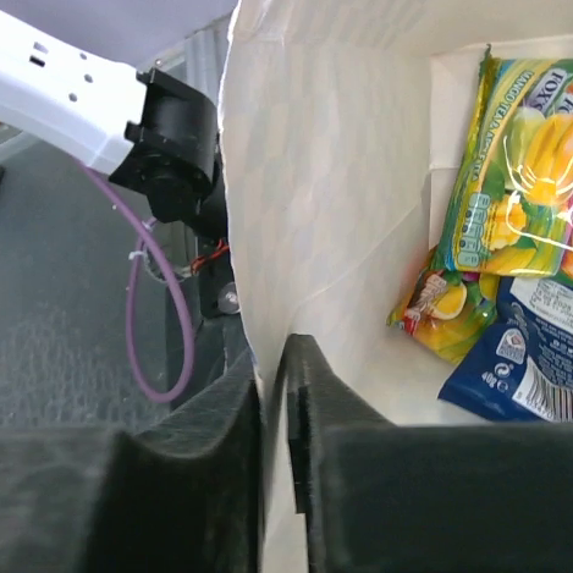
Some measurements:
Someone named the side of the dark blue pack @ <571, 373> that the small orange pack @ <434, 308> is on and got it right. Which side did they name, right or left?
left
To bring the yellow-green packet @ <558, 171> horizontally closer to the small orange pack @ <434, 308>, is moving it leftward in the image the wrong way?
no
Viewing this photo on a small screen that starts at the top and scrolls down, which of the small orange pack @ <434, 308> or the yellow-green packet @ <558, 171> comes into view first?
the yellow-green packet
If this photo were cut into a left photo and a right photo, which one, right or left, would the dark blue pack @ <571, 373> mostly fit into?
right
